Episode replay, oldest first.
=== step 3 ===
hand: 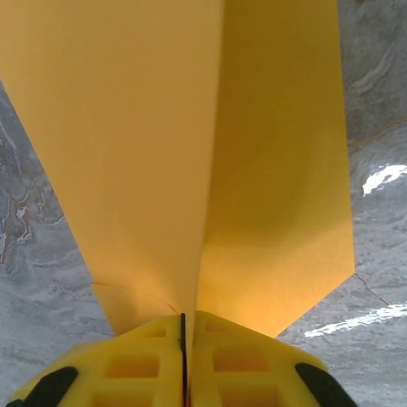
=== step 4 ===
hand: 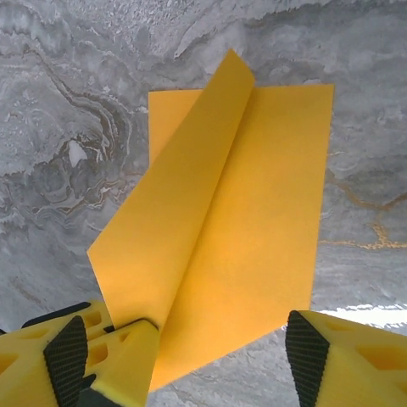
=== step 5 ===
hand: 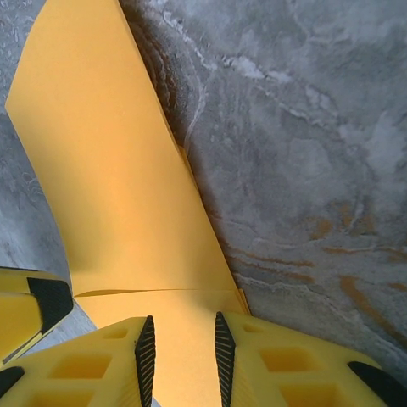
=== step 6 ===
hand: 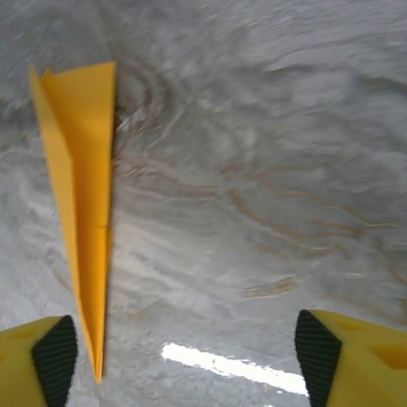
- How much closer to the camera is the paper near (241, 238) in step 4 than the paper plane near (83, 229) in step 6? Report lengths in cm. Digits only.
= 4.7
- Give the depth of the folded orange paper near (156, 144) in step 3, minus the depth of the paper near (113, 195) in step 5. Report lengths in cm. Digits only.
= -2.5
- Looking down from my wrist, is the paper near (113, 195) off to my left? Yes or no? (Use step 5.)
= Yes
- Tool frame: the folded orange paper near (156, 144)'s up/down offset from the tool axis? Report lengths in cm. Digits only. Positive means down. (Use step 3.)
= -4.7
